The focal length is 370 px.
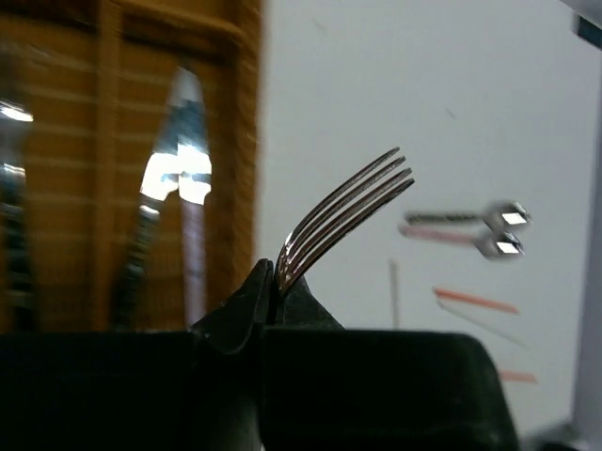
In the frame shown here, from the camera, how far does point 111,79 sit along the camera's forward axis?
0.275m

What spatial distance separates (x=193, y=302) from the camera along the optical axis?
12.25 inches

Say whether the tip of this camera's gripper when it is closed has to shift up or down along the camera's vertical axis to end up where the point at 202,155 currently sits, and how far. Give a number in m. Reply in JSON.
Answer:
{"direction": "up", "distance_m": 0.078}

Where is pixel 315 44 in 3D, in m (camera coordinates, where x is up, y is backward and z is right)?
(0.185, -0.367, 0.022)

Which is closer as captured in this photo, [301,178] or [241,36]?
[241,36]

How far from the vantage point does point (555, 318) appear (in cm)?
64.1

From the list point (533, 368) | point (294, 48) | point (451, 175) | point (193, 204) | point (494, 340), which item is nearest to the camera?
point (193, 204)

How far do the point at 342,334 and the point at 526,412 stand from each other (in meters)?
0.759

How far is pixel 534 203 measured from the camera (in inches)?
22.88

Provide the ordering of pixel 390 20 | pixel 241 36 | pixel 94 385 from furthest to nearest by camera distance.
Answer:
pixel 390 20 → pixel 241 36 → pixel 94 385

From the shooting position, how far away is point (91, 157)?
27.1 cm

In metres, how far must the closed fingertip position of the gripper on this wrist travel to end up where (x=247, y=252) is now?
0.139

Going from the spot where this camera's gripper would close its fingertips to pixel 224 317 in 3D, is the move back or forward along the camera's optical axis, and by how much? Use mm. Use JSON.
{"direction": "back", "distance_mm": 61}

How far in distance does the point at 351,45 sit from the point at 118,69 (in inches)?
9.23

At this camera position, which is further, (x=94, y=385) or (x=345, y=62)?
(x=345, y=62)

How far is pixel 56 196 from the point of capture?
0.262 meters

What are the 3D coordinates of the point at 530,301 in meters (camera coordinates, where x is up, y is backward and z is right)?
(-0.117, -0.595, 0.384)

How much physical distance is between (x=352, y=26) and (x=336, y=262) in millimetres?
251

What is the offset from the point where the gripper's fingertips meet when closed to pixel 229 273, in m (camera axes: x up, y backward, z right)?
(-0.018, -0.137, -0.045)

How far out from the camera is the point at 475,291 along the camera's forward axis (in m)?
0.522

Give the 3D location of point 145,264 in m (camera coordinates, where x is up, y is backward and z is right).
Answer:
(-0.028, -0.294, -0.119)

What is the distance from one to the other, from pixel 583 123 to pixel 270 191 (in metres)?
0.621

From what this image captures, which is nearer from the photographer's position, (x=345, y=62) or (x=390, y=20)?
(x=345, y=62)

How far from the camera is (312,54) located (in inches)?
14.43

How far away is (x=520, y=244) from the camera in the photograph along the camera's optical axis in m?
0.566

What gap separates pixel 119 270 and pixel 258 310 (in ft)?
0.745

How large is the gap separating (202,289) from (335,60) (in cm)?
26.4
